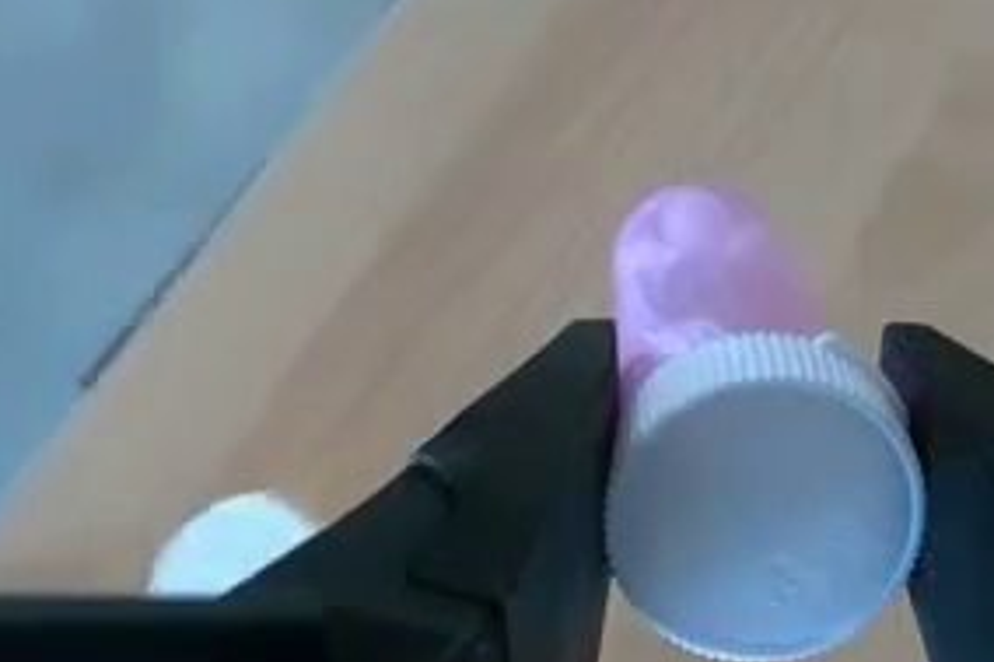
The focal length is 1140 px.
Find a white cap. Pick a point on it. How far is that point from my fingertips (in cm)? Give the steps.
Where the fingertips would meet: at (770, 380), depth ~ 11.0 cm
White cap: at (764, 509), depth ~ 8.8 cm
Forward = object depth - fingertip depth = 8.8 - 11.0 = -2.2 cm
Right of the fingertips ~ -0.2 cm
Down from the fingertips ~ 0.6 cm
Straight-line distance = sqrt(forward**2 + right**2 + down**2) = sqrt((-2.2)**2 + (-0.2)**2 + 0.6**2) = 2.3 cm
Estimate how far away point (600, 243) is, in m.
0.24
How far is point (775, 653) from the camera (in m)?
0.09
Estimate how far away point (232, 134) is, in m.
1.29
